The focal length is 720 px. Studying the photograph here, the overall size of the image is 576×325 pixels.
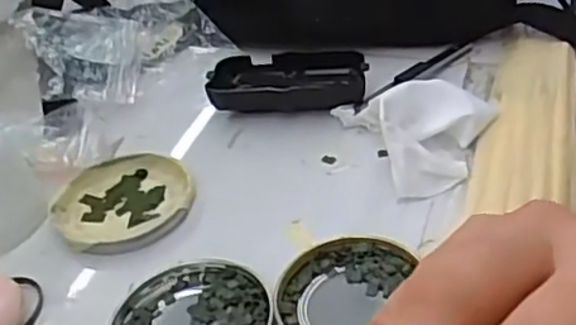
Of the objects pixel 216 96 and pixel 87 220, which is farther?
pixel 216 96

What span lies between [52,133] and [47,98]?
0.033 metres

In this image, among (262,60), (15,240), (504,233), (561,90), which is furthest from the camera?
(262,60)

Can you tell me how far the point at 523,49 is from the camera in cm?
55.2

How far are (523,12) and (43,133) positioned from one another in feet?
1.220

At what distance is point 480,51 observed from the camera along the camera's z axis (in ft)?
1.817

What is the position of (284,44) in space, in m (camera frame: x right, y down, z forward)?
(-0.002, -0.096, 0.587)

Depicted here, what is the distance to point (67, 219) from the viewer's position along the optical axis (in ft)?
1.473

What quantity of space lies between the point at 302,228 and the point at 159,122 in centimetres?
15.7

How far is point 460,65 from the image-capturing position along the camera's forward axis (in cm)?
54.5

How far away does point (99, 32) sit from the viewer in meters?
0.589

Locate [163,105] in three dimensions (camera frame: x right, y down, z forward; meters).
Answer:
(-0.089, -0.041, 0.535)

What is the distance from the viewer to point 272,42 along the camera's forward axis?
58.6 centimetres

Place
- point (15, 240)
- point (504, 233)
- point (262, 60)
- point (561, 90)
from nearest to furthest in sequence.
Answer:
point (504, 233) < point (15, 240) < point (561, 90) < point (262, 60)

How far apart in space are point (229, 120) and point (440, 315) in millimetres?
381

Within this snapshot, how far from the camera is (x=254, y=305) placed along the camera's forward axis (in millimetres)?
374

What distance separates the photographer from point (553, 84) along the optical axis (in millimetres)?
494

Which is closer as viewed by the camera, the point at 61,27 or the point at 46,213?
the point at 46,213

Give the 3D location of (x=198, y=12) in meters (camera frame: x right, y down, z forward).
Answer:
(-0.072, -0.124, 0.602)

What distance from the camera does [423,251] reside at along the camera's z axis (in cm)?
39.7

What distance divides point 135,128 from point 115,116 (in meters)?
0.017

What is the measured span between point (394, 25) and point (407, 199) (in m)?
0.198
